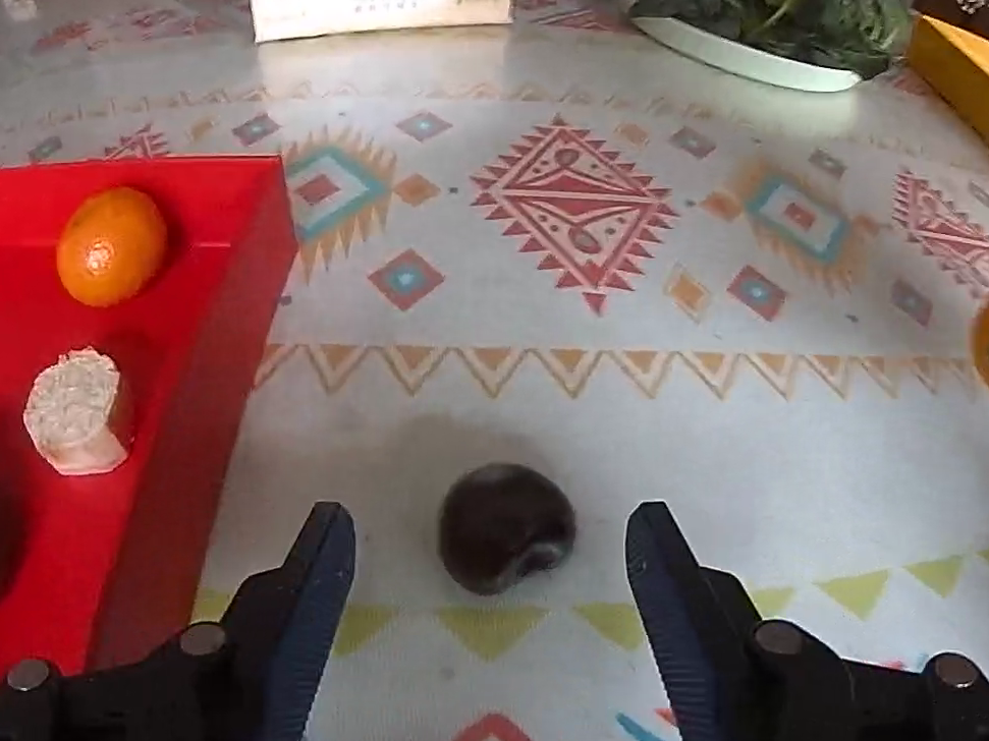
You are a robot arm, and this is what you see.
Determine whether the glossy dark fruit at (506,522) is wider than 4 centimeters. no
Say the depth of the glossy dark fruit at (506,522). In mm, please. 118 millimeters
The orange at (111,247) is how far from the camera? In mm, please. 152 millimeters
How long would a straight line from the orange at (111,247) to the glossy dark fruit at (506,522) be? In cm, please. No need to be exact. 13 centimeters
